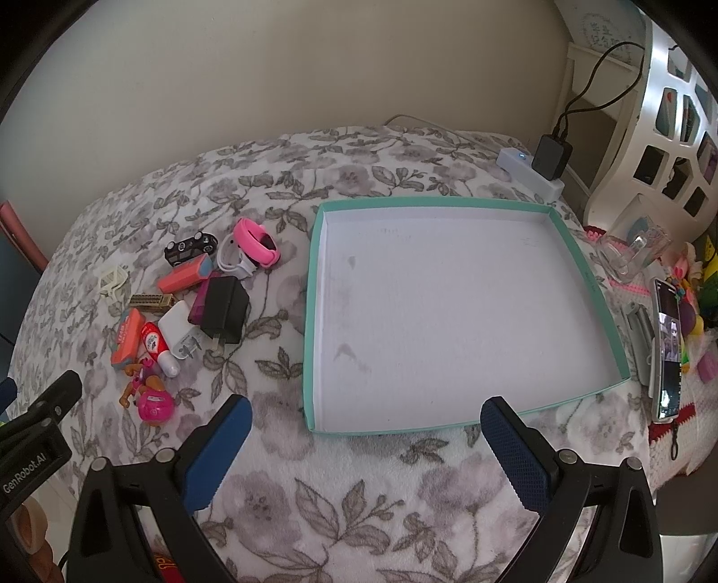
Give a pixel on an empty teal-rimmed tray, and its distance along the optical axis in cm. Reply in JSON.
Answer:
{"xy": [579, 265], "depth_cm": 24.1}

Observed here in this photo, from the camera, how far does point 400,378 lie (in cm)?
21.5

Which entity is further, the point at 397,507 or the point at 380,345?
the point at 380,345

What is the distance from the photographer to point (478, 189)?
33.5 cm

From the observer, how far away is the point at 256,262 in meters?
0.280

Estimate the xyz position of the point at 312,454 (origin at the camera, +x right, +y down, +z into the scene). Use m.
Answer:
(-0.039, 0.105, 0.190)

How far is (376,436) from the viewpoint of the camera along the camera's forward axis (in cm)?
19.5

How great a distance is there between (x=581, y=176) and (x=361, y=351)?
20.68 inches

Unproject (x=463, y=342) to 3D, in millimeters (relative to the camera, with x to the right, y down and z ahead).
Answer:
(85, 23, 226)

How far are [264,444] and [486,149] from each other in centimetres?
54.6

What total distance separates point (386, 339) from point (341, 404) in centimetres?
6.6

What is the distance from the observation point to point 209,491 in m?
0.063

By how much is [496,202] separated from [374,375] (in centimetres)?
24.4

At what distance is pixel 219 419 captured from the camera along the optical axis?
0.270 feet

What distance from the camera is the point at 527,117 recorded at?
1.339 feet

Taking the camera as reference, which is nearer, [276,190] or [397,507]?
[397,507]

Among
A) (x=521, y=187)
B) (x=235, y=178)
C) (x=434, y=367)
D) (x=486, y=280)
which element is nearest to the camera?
(x=434, y=367)

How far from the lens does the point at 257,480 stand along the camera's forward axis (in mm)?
179
